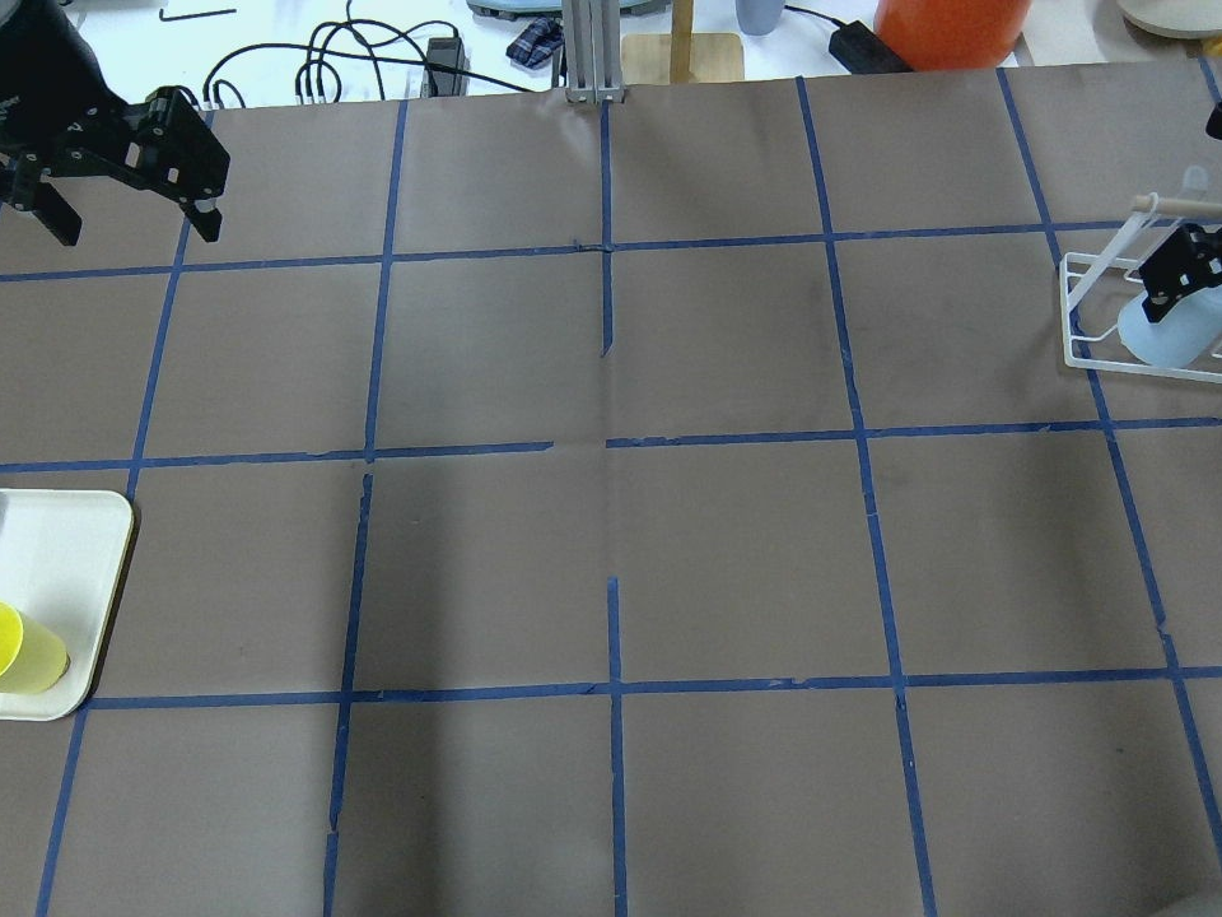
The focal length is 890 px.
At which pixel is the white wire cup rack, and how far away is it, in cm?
(1090, 284), 88.6 cm
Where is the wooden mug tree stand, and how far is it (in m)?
(685, 55), 1.150 m
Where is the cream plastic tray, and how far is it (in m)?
(55, 555), 0.864 m
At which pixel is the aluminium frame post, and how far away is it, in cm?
(592, 28), 97.2 cm
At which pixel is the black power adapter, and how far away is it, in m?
(446, 73), 1.177 m
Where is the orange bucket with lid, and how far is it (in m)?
(931, 36), 1.099 m
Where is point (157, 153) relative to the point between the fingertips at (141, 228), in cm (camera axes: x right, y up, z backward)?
3.8, 2.7, 5.9
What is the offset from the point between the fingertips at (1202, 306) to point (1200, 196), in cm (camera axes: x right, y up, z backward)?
0.5, 9.5, -0.9
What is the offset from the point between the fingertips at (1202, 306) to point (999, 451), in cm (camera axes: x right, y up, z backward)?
-12.0, -12.2, -10.9
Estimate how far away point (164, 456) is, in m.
0.903
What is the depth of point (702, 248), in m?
0.977
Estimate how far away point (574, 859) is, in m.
0.724
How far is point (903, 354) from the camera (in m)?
0.906
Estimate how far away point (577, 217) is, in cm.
99.9
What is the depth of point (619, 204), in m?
1.002
